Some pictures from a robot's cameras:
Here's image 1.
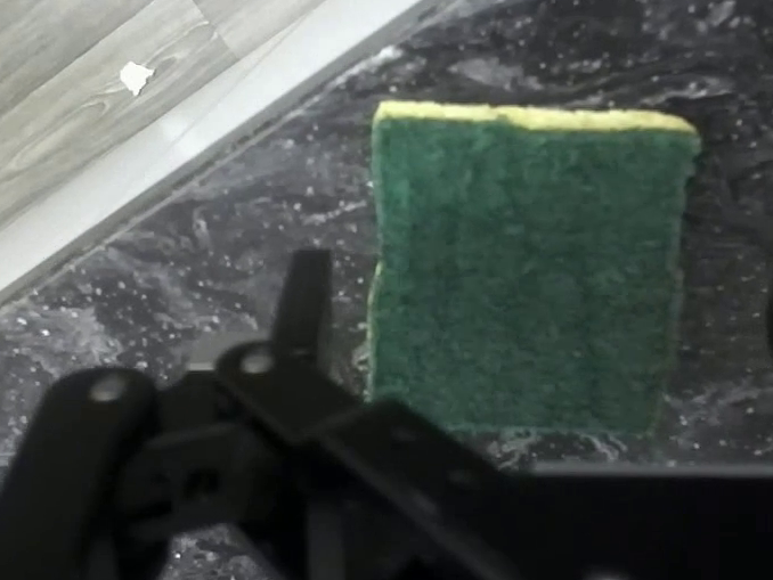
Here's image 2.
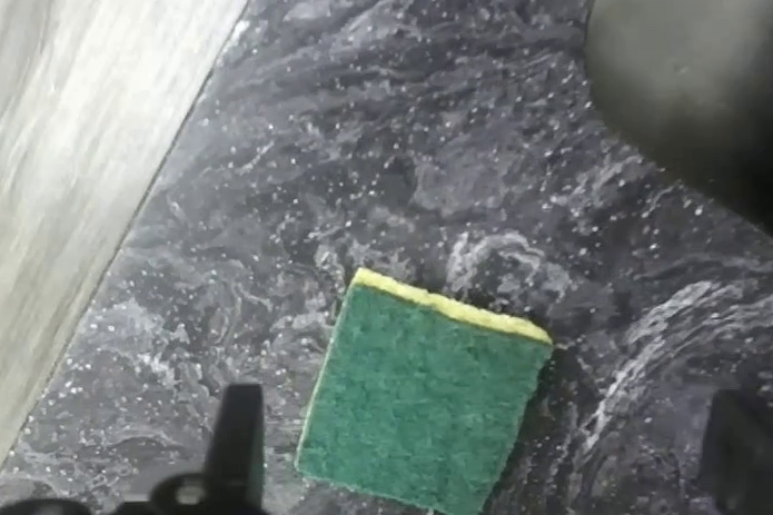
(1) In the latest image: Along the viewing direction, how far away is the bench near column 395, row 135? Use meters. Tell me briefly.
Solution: The camera sees the bench near column 395, row 135 at a depth of 0.264 m.
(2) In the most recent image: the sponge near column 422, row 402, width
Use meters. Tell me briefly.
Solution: Side to side, the width of the sponge near column 422, row 402 is about 0.072 m.
